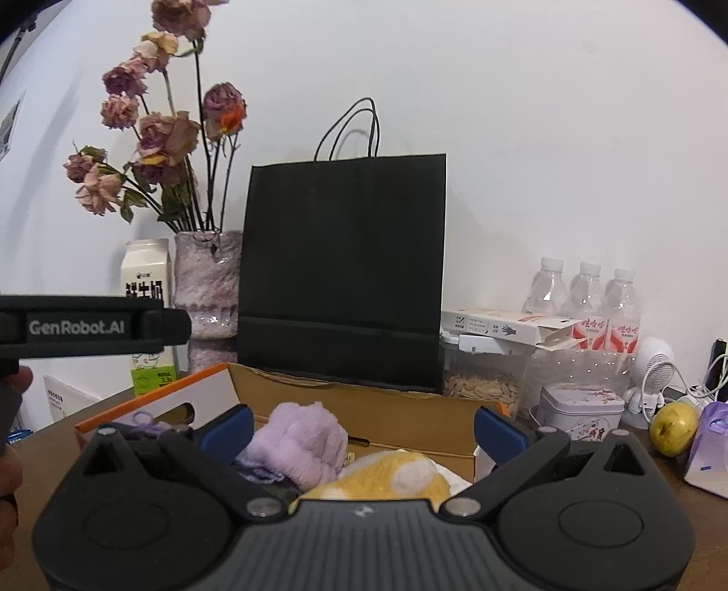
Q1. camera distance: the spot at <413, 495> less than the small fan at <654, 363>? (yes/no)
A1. yes

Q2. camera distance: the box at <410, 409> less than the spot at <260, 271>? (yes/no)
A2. yes

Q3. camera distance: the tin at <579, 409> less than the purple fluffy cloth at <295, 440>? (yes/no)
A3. no

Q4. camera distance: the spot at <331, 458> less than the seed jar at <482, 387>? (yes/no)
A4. yes

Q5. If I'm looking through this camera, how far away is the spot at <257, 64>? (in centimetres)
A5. 45.3 centimetres

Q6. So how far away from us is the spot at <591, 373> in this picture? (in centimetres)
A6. 38.7 centimetres

